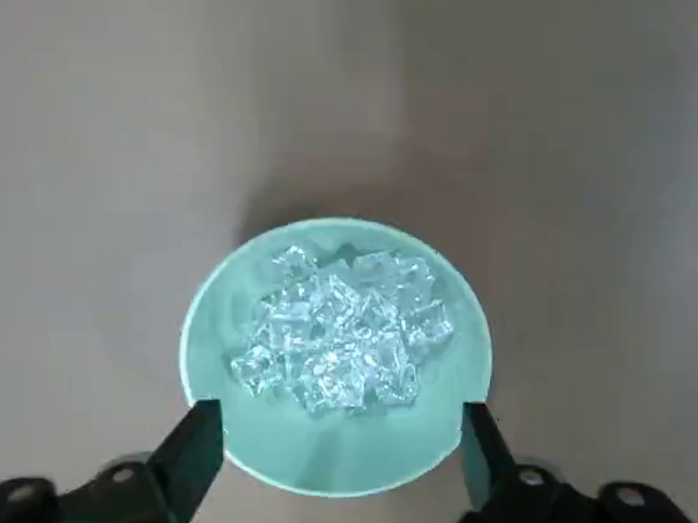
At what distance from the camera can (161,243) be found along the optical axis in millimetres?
249

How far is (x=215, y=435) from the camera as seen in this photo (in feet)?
0.46

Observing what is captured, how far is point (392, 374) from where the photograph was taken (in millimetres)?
242

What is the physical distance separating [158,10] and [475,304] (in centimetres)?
19.2

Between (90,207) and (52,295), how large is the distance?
5.4 centimetres

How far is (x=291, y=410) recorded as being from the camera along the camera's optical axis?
0.25 m

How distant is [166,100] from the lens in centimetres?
23.0

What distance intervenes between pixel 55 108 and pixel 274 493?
0.780 ft

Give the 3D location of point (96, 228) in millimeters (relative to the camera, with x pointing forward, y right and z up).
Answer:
(248, -127, 17)

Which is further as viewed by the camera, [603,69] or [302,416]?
[302,416]

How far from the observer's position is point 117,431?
28.0cm

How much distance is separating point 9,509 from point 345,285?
0.16 metres

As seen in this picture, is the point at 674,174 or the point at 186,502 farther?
the point at 674,174

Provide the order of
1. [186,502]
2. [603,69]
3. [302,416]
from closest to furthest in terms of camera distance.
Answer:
1. [186,502]
2. [603,69]
3. [302,416]

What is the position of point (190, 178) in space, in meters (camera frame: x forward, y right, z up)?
(0.240, -0.078, 0.041)

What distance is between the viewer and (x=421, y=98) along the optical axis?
0.23 meters

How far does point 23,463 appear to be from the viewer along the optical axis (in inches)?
11.28

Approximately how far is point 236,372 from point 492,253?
0.472 feet

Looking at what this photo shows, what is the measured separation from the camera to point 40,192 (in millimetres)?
243

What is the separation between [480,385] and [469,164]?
0.344ft

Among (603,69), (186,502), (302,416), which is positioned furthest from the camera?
(302,416)

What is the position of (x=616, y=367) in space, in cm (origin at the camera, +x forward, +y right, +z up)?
(26.1, 14.9, -5.9)
